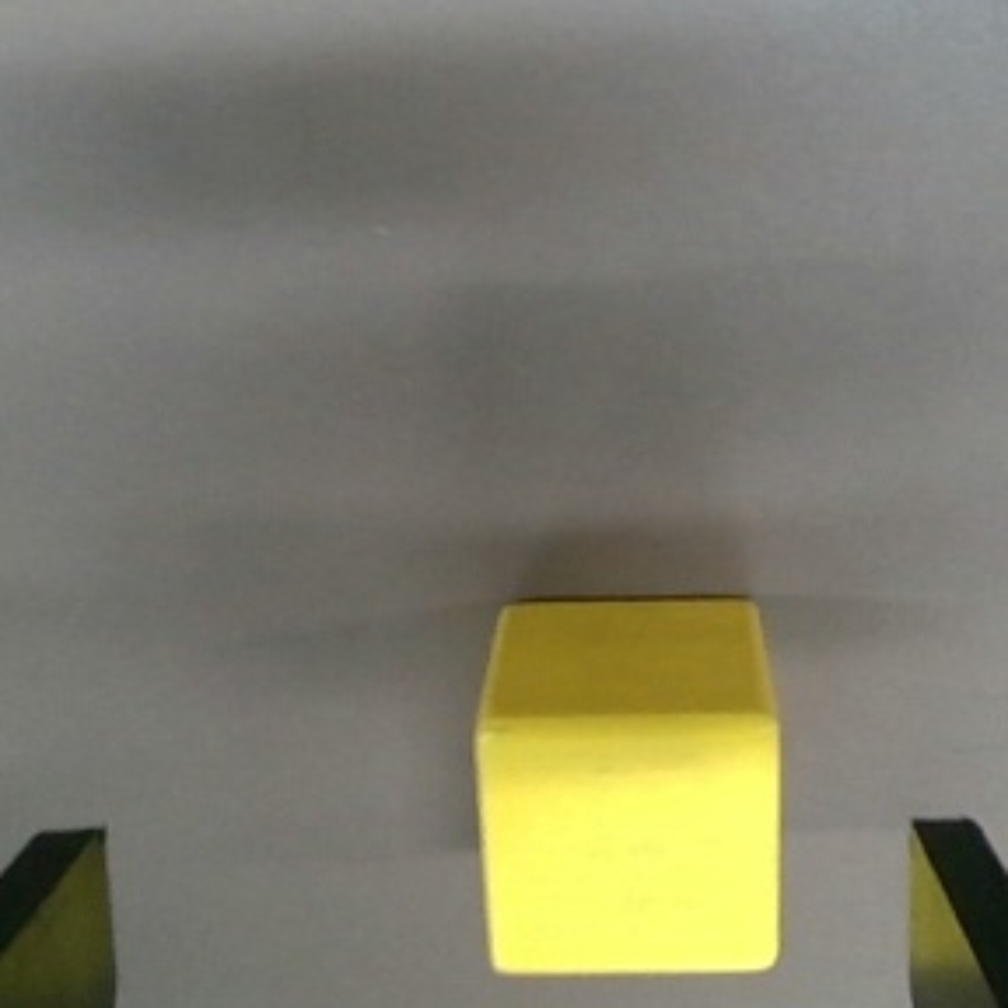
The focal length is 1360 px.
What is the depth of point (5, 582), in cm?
26.9
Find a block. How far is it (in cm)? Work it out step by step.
Position in the image: (635, 789)
Opposite edges: (628, 600), (628, 974)
Apparent span = 974 - 600 = 374 px
True span ≈ 6.6 cm
Depth = focal length · true span / apparent span = 1360 · 6.6 / 374 = 24.0 cm
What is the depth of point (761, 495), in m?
0.26
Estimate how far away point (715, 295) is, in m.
0.25
